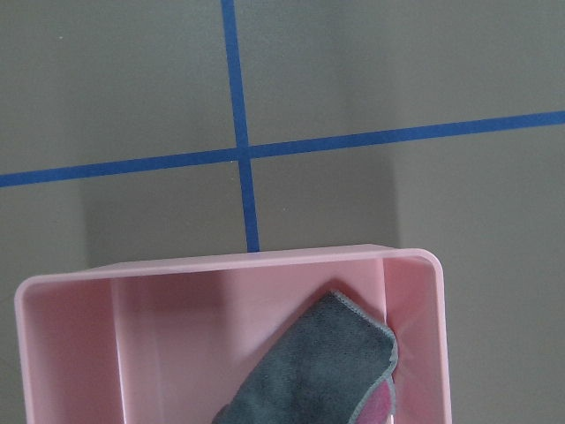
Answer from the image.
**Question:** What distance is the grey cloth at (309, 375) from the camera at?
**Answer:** 32.5cm.

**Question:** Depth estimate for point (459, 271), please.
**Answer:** 33.6cm.

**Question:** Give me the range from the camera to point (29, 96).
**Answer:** 33.7cm.

